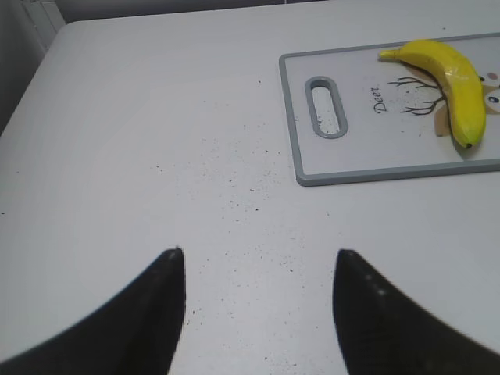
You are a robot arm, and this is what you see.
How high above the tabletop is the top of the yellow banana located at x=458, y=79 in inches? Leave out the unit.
1.6

